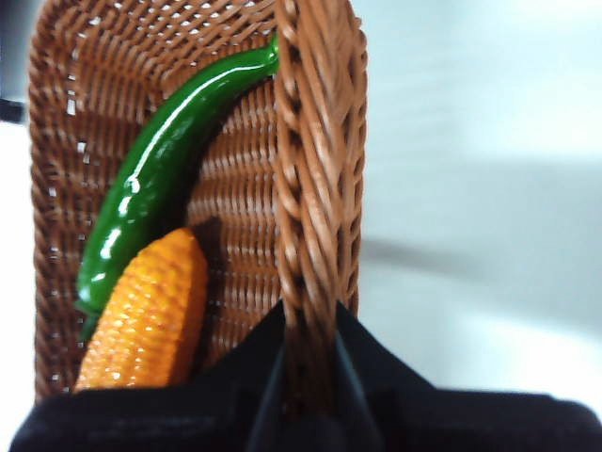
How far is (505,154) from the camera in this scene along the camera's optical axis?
0.20 m

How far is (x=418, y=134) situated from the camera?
0.23 meters

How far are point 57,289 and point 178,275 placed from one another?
0.08 m

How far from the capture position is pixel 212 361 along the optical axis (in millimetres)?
208

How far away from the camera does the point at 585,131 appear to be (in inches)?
7.29

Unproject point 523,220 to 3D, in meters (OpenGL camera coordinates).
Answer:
(0.098, 0.002, -0.194)

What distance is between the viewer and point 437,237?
0.21m

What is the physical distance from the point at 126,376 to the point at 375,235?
0.14 meters

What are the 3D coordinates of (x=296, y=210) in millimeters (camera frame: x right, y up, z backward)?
(-3, 4, -109)

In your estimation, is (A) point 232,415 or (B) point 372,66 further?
(B) point 372,66

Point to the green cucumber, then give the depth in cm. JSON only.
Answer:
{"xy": [161, 188], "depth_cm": 20.6}

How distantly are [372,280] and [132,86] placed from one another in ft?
0.57

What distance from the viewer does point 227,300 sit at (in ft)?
0.67

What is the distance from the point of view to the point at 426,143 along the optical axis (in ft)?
0.73

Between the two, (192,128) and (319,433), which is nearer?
(319,433)

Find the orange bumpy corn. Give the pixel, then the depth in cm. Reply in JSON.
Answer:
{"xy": [146, 321], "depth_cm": 17.7}

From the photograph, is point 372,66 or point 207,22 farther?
point 372,66

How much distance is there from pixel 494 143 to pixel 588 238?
0.06 metres

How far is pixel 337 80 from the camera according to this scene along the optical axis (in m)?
0.11
